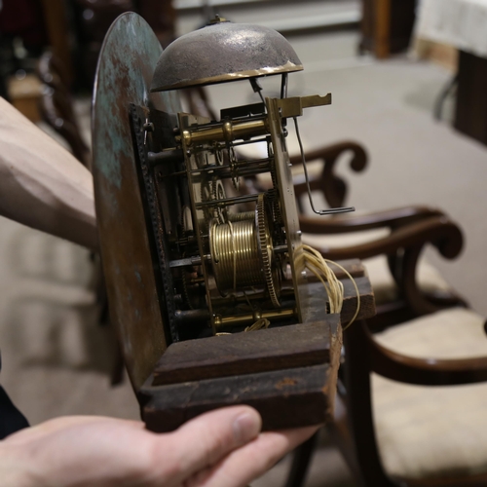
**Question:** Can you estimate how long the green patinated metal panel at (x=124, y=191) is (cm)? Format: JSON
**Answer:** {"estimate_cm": 26.4}

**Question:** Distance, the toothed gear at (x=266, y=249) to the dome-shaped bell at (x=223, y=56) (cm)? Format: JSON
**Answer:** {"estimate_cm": 14.5}

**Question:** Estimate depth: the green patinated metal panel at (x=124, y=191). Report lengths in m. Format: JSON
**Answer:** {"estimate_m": 0.640}

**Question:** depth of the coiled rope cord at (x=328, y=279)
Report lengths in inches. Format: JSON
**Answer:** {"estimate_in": 28.7}

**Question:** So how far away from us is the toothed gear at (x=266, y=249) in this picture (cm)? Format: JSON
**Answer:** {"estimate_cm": 68.1}

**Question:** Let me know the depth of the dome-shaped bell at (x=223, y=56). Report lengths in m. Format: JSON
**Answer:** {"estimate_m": 0.645}

